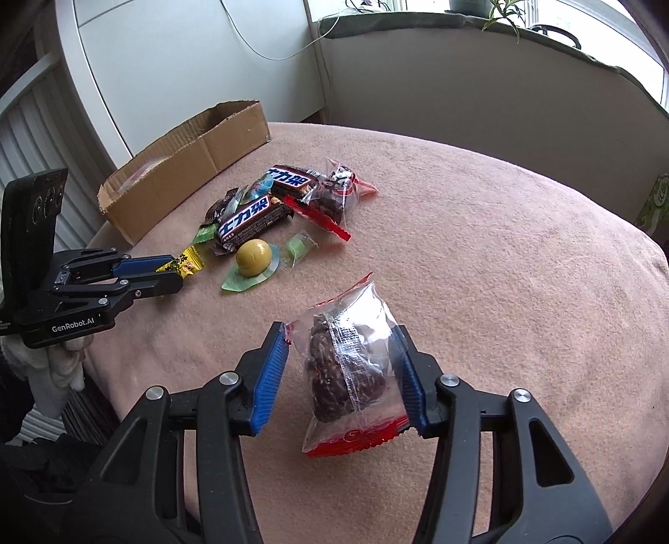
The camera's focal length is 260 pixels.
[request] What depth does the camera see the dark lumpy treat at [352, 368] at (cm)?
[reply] Depth: 9.8 cm.
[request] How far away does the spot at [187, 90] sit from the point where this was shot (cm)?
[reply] Estimated at 38.1 cm.
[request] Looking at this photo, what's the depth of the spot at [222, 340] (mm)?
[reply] Roughly 157 mm from the viewpoint.
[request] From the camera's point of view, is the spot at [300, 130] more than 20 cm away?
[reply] yes
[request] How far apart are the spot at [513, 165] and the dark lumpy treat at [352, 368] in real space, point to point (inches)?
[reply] It's about 11.1 in.
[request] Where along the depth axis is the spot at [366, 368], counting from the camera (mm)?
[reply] About 98 mm.
